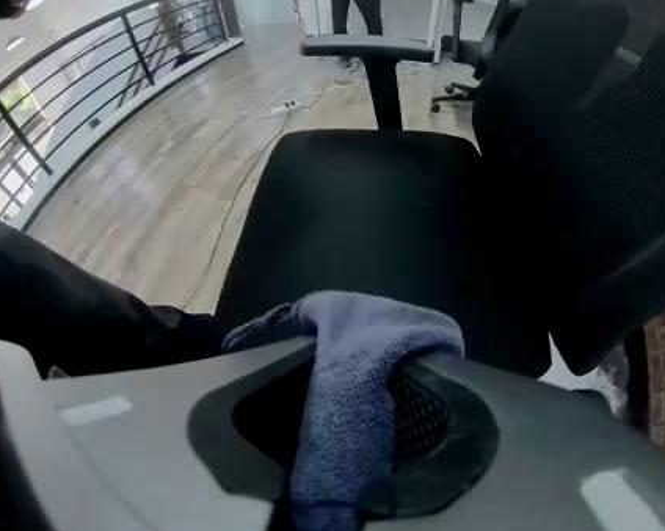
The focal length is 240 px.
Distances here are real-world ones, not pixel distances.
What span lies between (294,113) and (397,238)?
4.654 ft

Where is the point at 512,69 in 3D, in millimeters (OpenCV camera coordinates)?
(279, -296, 231)

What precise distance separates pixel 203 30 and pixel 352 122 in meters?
3.03

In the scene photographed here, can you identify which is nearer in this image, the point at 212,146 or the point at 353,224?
the point at 353,224

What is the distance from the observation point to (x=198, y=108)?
1534 millimetres

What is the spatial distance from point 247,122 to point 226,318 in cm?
147.8

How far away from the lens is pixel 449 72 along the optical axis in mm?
1571

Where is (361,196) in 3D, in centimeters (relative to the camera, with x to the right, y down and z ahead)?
(4.7, -11.2, 37.4)

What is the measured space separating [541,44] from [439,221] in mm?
312

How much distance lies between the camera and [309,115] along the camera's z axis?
130.9 cm

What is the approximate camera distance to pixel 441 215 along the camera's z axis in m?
0.34

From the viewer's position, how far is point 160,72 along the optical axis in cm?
188.9

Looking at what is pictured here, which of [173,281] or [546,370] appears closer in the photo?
[546,370]

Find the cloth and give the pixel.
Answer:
[356,364]

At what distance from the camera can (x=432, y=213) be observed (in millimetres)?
345

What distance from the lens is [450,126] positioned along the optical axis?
116.8 cm

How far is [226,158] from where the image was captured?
117.0 centimetres

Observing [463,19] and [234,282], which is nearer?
[234,282]
